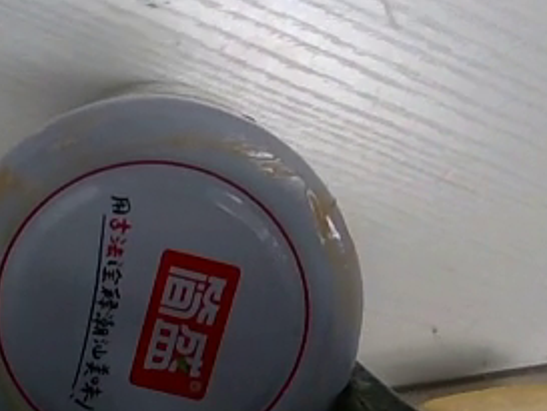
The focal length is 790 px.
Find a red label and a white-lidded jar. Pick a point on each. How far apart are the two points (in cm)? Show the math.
Red label: at (193, 293), depth ≈ 11.5 cm
White-lidded jar: at (153, 273), depth ≈ 11.4 cm
Offset in the image plane ≈ 0.6 cm
Depth offset = 11.5 - 11.4 = 0.1 cm
Distance = sqrt(offset in the image plane^2 + depth offset^2) = sqrt(0.6^2 + 0.1^2) = 0.6 cm
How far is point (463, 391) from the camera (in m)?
0.218
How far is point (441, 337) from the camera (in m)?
0.225
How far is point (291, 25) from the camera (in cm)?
19.8
